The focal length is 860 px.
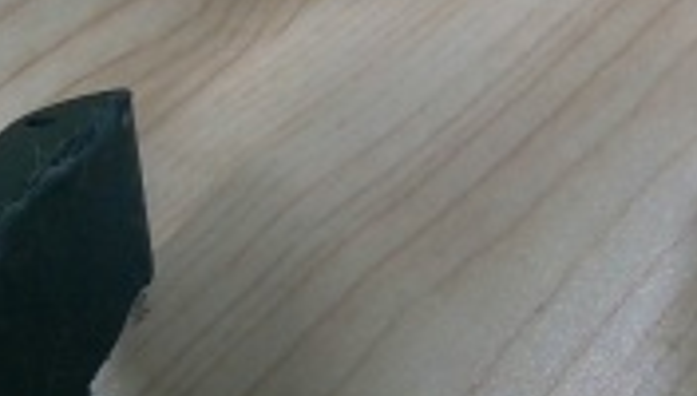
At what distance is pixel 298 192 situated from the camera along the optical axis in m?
0.11

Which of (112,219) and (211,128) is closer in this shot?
(112,219)

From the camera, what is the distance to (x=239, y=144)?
0.11m

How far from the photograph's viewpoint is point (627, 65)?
0.368 feet

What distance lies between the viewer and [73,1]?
0.12 m

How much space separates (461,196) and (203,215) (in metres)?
0.03

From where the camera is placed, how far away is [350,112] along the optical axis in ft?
0.37

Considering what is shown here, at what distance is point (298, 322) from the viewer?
102 millimetres

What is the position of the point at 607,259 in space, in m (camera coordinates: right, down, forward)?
(0.031, 0.007, 0.102)

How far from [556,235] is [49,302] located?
0.191 ft

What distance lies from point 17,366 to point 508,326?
0.176ft

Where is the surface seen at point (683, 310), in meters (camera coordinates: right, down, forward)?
(0.040, 0.013, 0.099)

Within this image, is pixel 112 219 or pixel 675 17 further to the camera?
pixel 675 17

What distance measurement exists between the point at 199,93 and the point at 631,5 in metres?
0.06

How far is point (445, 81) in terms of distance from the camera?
11.3cm

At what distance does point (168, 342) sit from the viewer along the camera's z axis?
102 mm

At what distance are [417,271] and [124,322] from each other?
0.111ft

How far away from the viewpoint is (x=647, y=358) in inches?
3.83

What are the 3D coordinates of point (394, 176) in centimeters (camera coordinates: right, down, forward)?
(0.6, -0.3, 10.8)
